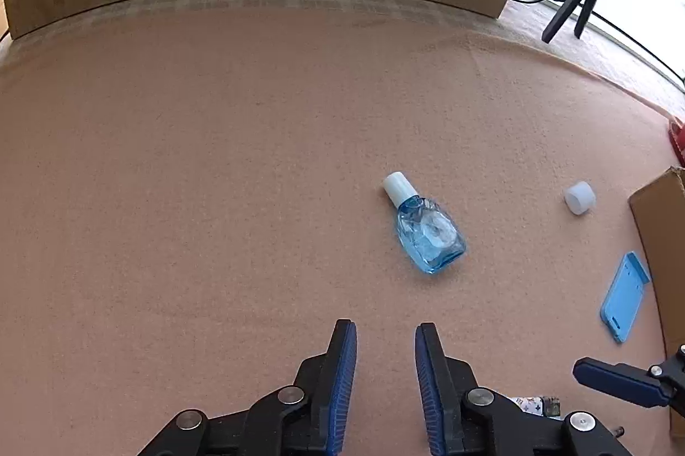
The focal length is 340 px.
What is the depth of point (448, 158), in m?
0.210
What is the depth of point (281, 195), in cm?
16.7
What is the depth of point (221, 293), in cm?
14.1
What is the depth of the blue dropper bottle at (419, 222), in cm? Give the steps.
Actual span ~ 5.6 cm
Endpoints: (387, 177), (449, 263)
Span in the image = sqrt((449 - 387)**2 + (263 - 177)**2) = 106 px
Depth = focal length * actual span / span in the image = 340 * 5.6 / 106 = 18.0 cm
